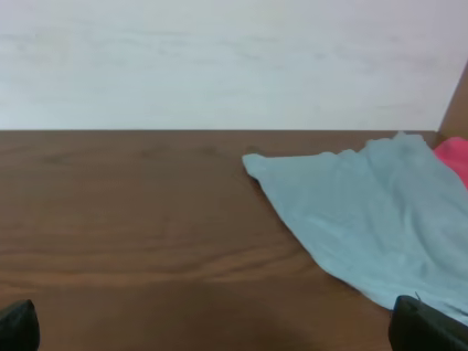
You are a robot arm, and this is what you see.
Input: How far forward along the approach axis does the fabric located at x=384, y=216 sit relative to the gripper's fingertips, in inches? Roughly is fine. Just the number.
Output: 11
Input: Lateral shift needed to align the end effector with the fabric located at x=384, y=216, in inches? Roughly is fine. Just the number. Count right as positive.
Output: +8
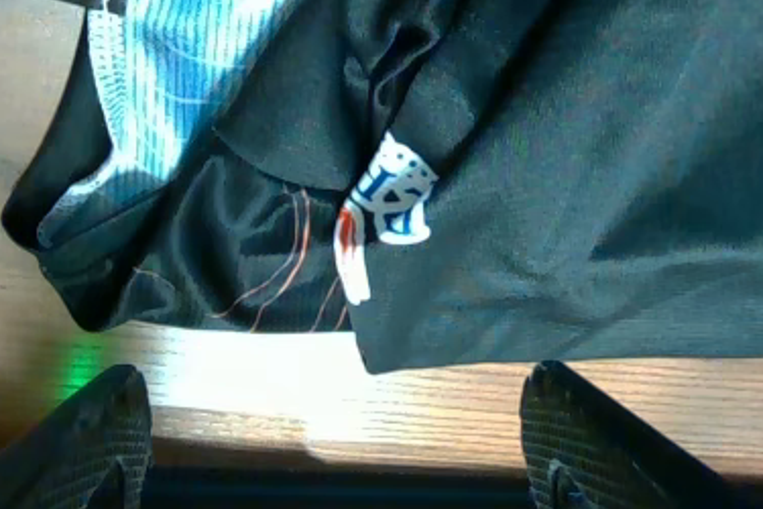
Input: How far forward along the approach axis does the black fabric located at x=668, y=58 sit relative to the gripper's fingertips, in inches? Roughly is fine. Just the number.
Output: 2
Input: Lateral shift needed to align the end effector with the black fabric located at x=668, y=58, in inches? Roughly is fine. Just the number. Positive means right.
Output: +3
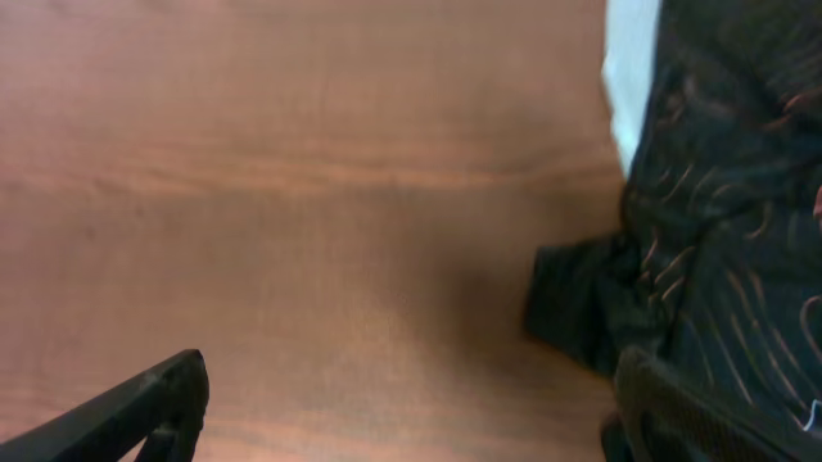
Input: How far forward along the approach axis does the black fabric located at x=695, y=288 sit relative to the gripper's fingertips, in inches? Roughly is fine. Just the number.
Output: 6
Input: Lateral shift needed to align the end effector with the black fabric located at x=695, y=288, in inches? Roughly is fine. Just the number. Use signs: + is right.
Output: +7
